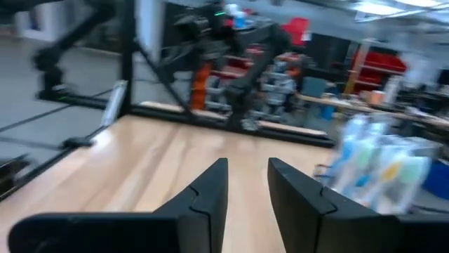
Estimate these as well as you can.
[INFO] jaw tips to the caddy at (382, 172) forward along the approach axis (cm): 10.4
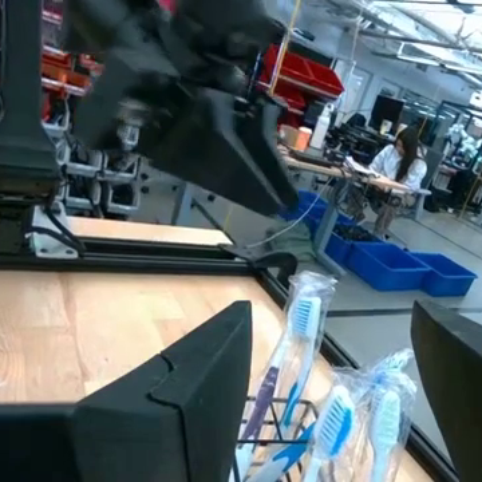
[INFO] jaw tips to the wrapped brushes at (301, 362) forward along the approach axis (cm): 14.9
